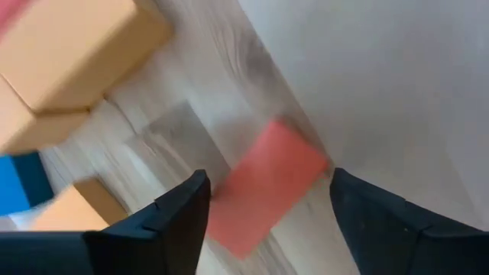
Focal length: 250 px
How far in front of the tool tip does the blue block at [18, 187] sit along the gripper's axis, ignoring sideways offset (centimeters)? About 1.1cm along the axis.
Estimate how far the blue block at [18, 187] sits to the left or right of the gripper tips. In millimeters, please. For the blue block at [18, 187]: 125mm to the left.
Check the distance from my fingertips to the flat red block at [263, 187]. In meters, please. About 0.004m straight-line.
